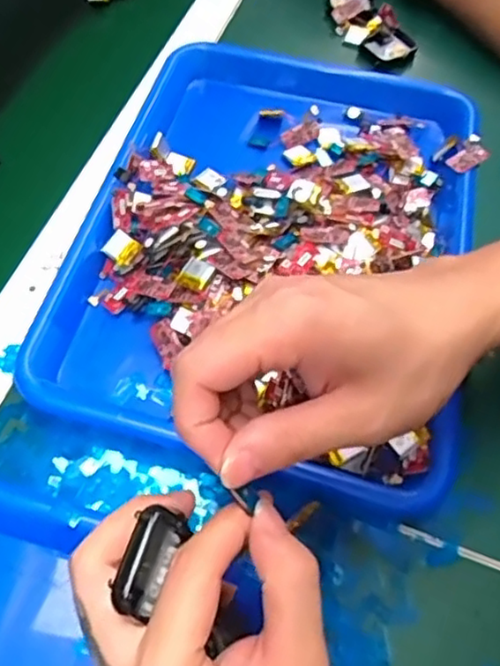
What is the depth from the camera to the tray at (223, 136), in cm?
43.9
